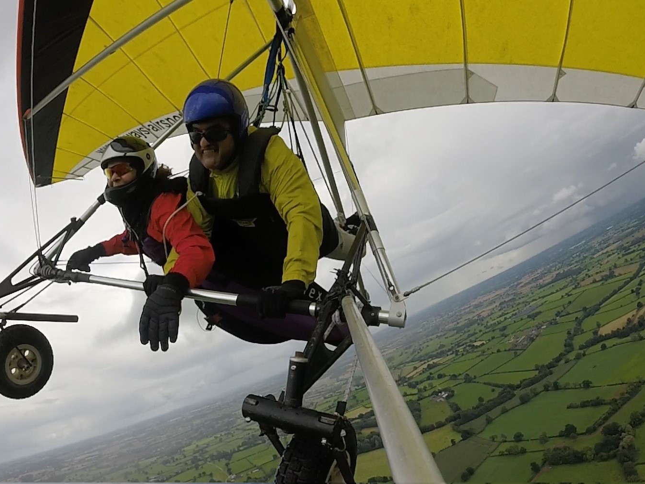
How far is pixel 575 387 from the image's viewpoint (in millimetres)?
16258

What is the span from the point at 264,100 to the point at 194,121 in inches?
29.8

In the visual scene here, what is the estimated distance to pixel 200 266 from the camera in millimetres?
1771

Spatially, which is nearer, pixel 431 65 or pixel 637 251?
pixel 431 65

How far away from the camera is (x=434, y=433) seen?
1485cm

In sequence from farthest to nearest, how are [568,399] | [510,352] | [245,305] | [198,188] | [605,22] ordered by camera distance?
[510,352]
[568,399]
[605,22]
[198,188]
[245,305]

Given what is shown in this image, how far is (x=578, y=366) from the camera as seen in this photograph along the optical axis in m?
17.1

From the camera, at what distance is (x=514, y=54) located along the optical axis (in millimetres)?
3665

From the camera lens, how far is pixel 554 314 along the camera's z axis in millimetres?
23052

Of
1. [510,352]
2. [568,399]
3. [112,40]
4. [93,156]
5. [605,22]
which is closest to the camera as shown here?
[605,22]

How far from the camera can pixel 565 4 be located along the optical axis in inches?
127

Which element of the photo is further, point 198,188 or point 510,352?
point 510,352

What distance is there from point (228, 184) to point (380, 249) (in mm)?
711

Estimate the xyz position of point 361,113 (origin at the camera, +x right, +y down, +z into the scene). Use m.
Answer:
(0.37, -1.22, 4.35)

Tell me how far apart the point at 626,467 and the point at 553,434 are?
201cm

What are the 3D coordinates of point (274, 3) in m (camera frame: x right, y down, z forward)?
(-0.24, -1.18, 2.25)

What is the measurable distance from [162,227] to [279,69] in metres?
1.20

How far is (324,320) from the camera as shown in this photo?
4.47ft

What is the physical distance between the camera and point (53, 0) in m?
2.57

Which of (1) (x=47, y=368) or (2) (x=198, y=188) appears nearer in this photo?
(2) (x=198, y=188)

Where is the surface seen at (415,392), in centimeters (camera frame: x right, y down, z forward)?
(364, 591, 1802)

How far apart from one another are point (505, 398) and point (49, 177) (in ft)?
60.2

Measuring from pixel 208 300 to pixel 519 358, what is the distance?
21.7 metres
